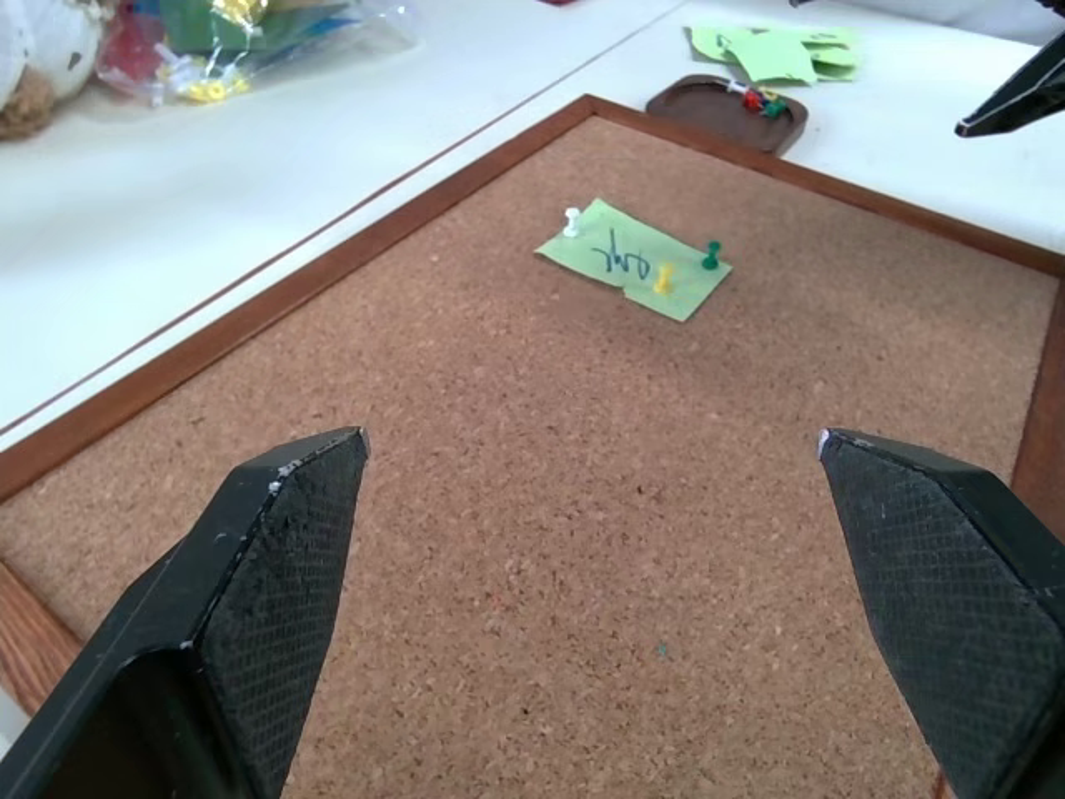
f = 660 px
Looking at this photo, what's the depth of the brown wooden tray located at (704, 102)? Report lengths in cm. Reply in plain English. In this image, the depth of the brown wooden tray located at (704, 102) is roughly 41.1 cm.
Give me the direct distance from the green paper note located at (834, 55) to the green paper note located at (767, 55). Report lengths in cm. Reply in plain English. The distance from the green paper note located at (834, 55) to the green paper note located at (767, 55) is 5.4 cm.
